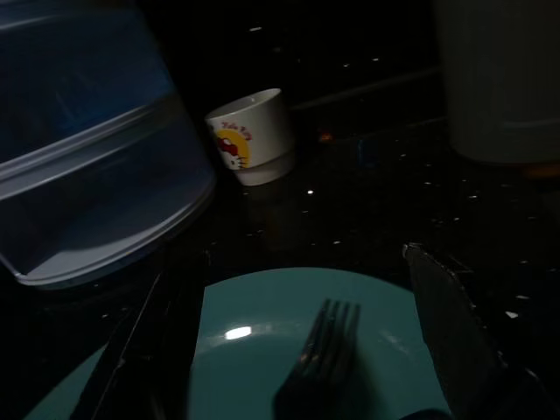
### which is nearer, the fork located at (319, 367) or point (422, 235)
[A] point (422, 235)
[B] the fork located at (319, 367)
B

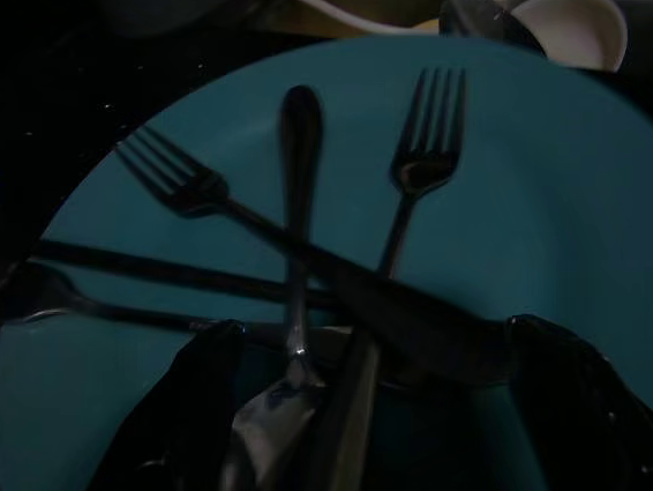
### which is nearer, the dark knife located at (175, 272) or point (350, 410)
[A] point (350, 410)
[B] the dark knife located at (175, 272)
A

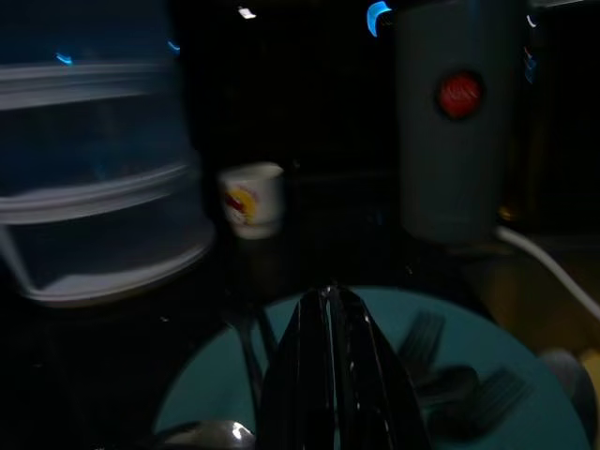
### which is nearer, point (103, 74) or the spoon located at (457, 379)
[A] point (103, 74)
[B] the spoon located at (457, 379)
B

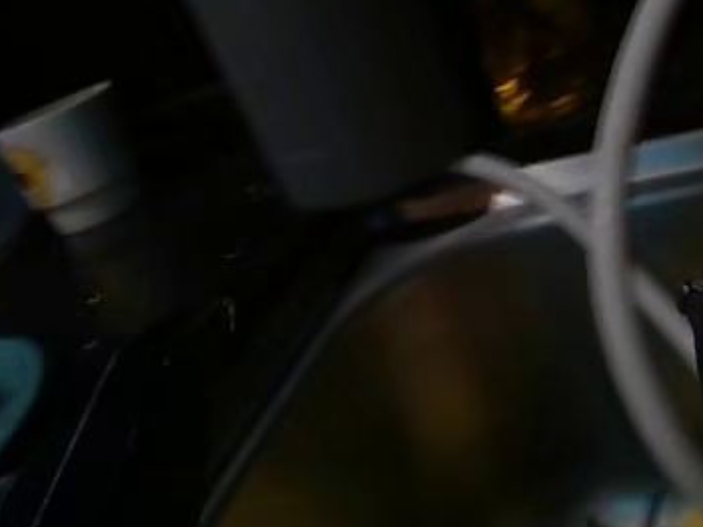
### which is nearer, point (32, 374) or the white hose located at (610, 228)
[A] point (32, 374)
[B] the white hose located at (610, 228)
B

